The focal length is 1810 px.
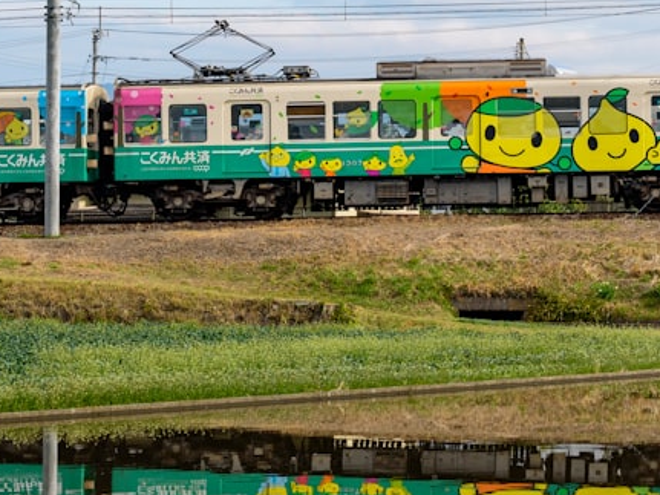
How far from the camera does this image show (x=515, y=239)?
4181cm

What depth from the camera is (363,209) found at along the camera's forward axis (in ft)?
161

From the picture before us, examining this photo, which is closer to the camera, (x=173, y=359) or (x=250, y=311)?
(x=173, y=359)

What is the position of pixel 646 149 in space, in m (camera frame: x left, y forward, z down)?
(-7.97, 45.51, -2.47)

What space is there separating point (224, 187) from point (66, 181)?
13.8ft

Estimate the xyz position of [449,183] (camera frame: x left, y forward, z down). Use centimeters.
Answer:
(-309, 4687, -167)

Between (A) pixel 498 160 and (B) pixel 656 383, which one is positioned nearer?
(B) pixel 656 383

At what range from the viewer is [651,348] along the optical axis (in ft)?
97.8

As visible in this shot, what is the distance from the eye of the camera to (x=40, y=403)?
860 inches

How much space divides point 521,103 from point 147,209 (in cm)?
1260

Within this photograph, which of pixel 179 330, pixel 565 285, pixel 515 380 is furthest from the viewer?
pixel 565 285

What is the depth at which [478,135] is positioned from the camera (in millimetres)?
45730

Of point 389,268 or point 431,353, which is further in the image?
point 389,268

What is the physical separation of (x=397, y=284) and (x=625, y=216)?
7.01 meters

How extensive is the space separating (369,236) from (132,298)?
28.0 ft

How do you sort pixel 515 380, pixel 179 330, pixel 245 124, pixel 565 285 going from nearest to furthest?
1. pixel 515 380
2. pixel 179 330
3. pixel 565 285
4. pixel 245 124

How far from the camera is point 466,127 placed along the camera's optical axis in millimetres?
45714

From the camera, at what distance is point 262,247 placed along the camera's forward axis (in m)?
41.1

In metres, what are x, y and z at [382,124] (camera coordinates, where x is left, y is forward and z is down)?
(-1.33, 46.06, -3.12)

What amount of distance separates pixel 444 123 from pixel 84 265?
1112cm

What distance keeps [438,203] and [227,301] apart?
1239cm

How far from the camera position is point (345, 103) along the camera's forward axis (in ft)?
151

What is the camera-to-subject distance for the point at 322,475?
57.1 ft
